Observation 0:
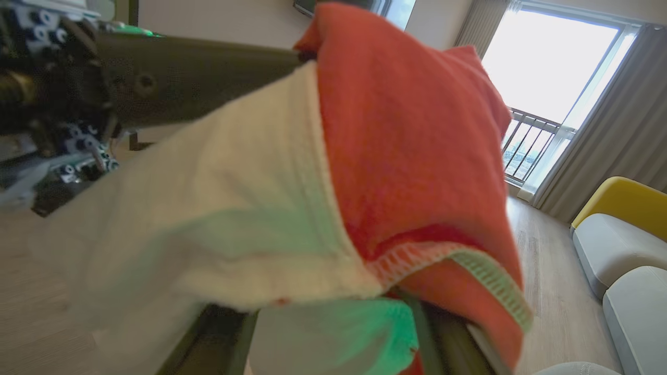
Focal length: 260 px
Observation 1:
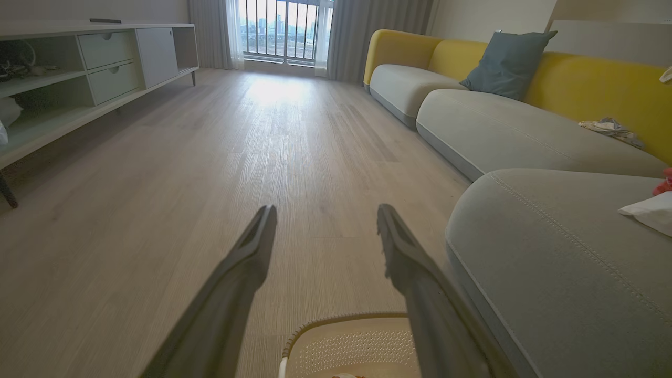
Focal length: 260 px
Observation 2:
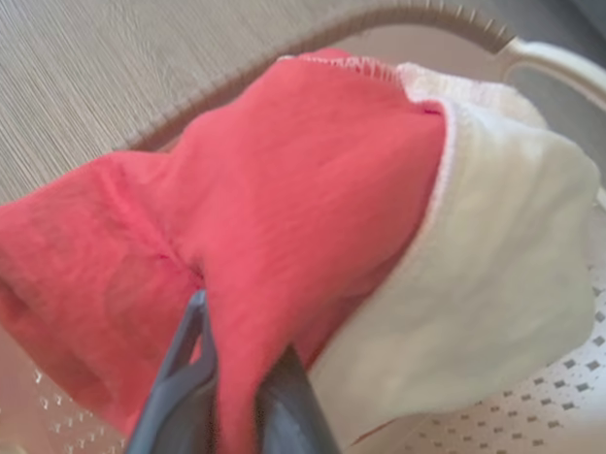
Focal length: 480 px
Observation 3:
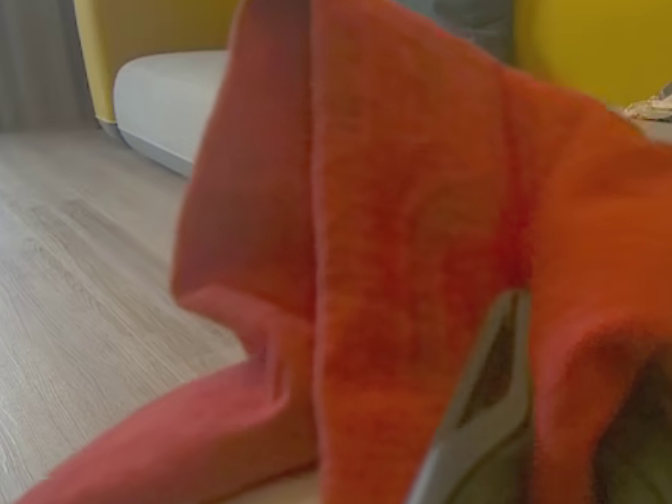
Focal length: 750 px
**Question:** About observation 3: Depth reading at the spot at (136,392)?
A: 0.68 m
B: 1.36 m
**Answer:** B

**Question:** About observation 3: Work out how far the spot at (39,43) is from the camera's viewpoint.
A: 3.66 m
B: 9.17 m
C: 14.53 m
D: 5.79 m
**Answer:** A

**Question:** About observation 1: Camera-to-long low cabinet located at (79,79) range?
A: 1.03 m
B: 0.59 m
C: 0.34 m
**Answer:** A

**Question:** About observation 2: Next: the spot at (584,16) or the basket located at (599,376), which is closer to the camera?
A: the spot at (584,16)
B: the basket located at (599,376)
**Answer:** B

